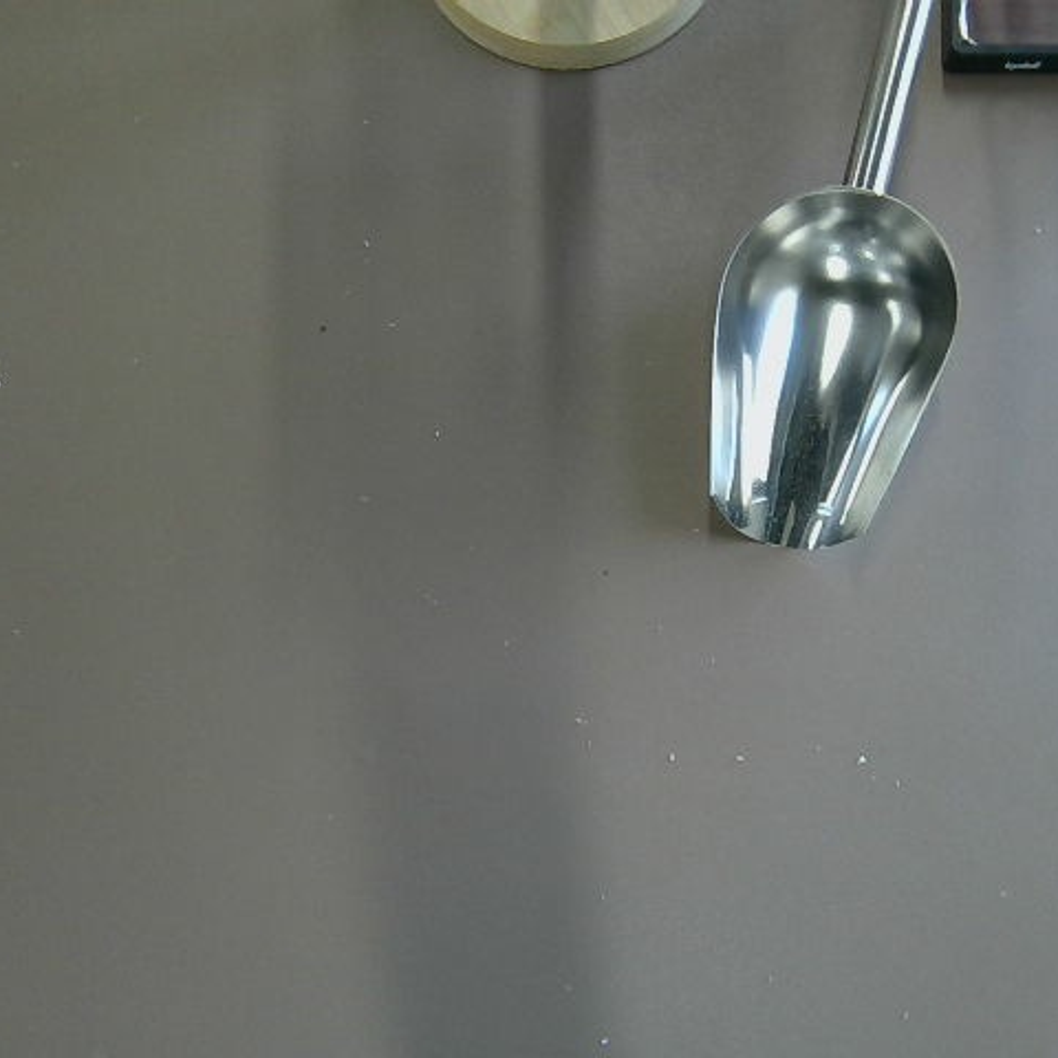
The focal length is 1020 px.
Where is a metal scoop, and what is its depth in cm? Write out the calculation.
Location: (838, 298)
Edges: (730, 263), (956, 282)
Span in the image = √((956 - 730)² + (282 - 263)²) = 227 px
True span ≈ 9.1 cm
Depth = focal length · true span / span in the image = 1020 · 9.1 / 227 = 40.9 cm
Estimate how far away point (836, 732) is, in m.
0.435
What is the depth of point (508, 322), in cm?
45.4
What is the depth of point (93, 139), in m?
0.468
